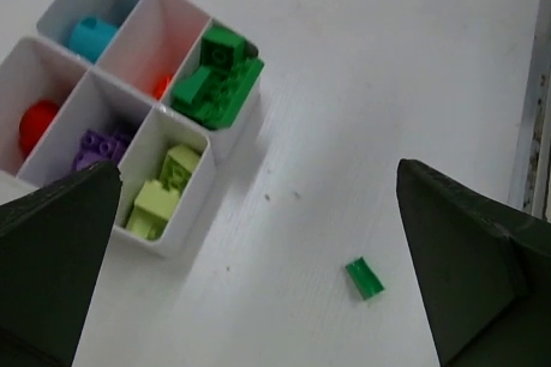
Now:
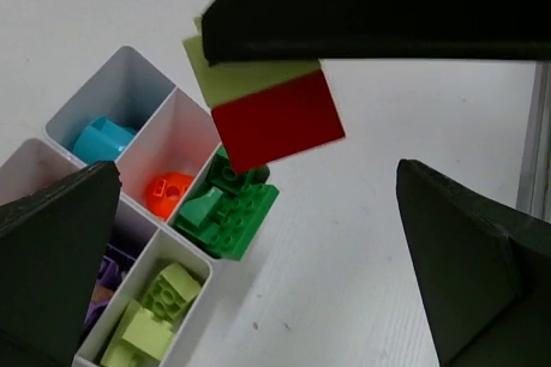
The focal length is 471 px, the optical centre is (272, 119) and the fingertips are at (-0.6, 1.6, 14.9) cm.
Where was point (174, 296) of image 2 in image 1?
[183, 173]
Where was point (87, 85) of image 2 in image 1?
out of view
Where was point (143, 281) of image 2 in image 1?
[155, 163]
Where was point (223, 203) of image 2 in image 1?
[216, 83]
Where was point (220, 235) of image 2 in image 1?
[212, 110]
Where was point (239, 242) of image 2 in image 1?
[227, 111]
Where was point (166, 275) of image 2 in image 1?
[173, 155]
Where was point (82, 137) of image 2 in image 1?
[75, 34]
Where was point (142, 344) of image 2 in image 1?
[155, 210]
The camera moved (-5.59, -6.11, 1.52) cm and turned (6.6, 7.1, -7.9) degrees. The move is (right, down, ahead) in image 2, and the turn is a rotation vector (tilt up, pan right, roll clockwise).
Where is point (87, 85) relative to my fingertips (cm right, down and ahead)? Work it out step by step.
In image 1: out of view, so can't triangulate
Depth by eye ≈ 33.2 cm
Right of the camera = (x - centre x) * depth / focal length = (87 - 272) * 33.2 / 471 = -13.0 cm
Down from the camera = (y - centre y) * depth / focal length = (85 - 119) * 33.2 / 471 = -2.4 cm
From the fingertips = (right, down, depth) - fingertips = (-13.0, -2.4, 33.2) - (-0.6, 1.6, 14.9) = (-12.4, -4.0, 18.3) cm
Between the fingers? no
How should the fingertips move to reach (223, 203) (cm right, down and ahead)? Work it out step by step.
In image 1: (216, 83)
Lens distortion: small
With the camera's turn undone = (216, 83) rotated by (-6.6, -7.1, 7.9) degrees = (158, 125)
Disparity in y = 125 - 203 = -78 px
Pixels from centre = 125 - 119 = 6 px
Depth = (focal length * move down - pixels from centre * move ahead) / disparity = (471 * (-6.11) - 6 * 1.52) / (-78) = (-2877.81 - 9.12) / (-78) = -2886.93 / (-78) = 37.0 cm
Right of the camera = (x - centre x) * depth / focal length = (223 - 272) * 37.0 / 471 = -3.8 cm
Down from the camera = (y - centre y) * depth / focal length = (203 - 119) * 37.0 / 471 = 6.6 cm
From the fingertips = (right, down, depth) - fingertips = (-3.8, 6.6, 37.0) - (-0.6, 1.6, 14.9) = (-3.2, 5.0, 22.1) cm
Between the fingers? no
